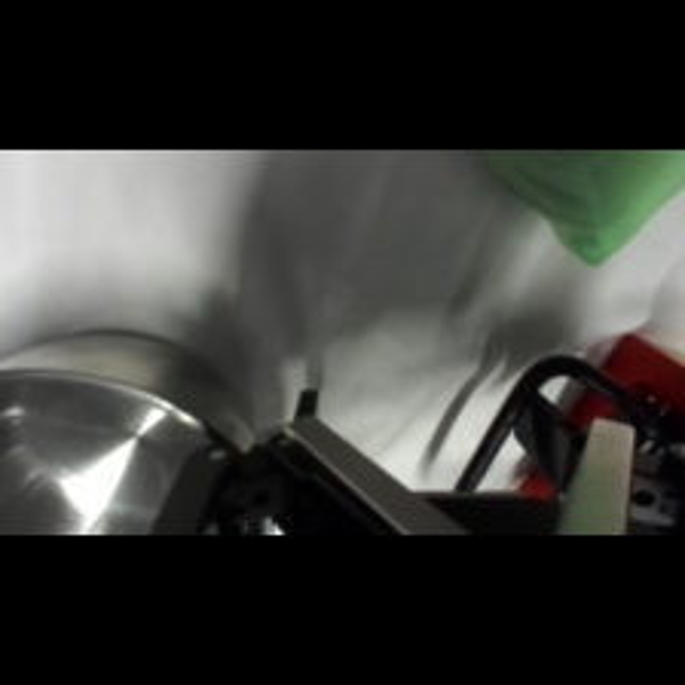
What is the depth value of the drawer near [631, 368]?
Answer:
Approx. 17.1 cm.
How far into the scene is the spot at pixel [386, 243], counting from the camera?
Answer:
Approx. 14.6 cm.
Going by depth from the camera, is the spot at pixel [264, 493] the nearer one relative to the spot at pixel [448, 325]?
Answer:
Yes.
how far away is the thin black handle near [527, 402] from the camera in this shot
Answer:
Approx. 14.0 cm.
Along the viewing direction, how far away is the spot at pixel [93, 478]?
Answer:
Approx. 15.9 cm.
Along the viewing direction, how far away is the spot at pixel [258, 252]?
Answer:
Approx. 14.3 cm.
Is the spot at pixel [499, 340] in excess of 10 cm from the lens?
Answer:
Yes.
